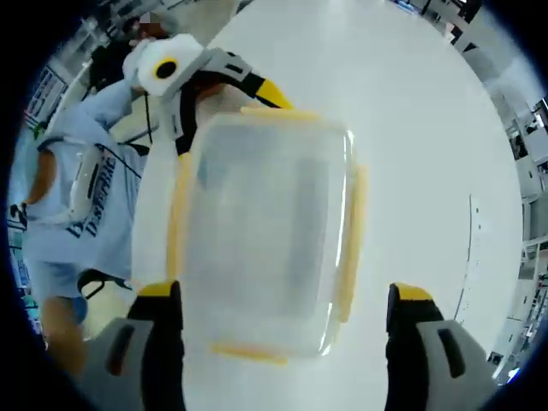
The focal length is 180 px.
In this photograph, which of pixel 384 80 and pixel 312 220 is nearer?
pixel 312 220

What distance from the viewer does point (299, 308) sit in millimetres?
187

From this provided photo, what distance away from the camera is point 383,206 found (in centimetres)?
20.5

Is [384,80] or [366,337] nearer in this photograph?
[366,337]

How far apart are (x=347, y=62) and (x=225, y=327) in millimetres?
472

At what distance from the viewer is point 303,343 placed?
179mm

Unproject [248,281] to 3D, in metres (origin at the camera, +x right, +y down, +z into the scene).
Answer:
(-0.042, 0.085, 0.191)

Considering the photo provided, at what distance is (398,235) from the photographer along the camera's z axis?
199mm

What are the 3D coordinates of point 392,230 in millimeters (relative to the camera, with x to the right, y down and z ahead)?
(137, 30, 200)

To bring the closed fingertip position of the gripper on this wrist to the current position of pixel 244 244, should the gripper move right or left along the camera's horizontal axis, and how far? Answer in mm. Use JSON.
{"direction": "left", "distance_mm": 57}

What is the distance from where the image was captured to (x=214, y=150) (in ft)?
0.696

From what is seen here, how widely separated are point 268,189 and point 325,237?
0.280ft

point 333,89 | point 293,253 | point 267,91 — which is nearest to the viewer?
point 267,91

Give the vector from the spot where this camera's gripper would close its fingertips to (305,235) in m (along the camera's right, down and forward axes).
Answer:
(0.011, -0.023, 0.071)

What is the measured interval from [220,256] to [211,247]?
15 millimetres

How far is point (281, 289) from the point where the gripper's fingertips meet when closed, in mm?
75

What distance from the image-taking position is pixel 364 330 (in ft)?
0.593

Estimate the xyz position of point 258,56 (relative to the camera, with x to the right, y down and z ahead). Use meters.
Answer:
(-0.050, -0.281, 0.244)

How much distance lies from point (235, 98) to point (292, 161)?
13.6 centimetres

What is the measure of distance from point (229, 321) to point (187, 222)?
5.29 inches

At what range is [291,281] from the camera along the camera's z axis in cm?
19.1

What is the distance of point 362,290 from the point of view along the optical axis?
19.0 cm

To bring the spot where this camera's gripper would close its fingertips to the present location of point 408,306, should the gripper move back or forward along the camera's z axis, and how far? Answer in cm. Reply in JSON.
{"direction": "back", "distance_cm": 6.2}

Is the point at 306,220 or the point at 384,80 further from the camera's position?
the point at 384,80

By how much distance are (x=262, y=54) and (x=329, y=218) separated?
0.317m

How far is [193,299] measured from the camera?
0.186 meters

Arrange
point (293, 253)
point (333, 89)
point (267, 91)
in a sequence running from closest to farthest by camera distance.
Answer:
1. point (267, 91)
2. point (293, 253)
3. point (333, 89)
